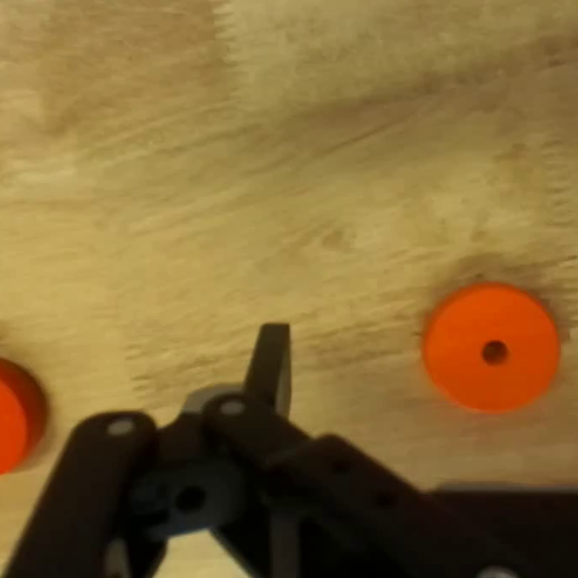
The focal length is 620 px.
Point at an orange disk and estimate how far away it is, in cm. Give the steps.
Pixel: (489, 336)
Endpoints: (430, 317), (552, 378)
Size in the image = √((552 − 430)² + (378 − 317)²) = 136 px
True size ≈ 3.8 cm
Depth = focal length × true size ÷ size in the image = 620 × 3.8 ÷ 136 = 17.3 cm
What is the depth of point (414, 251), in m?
0.181
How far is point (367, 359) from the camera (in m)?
0.187
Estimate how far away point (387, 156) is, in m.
0.177
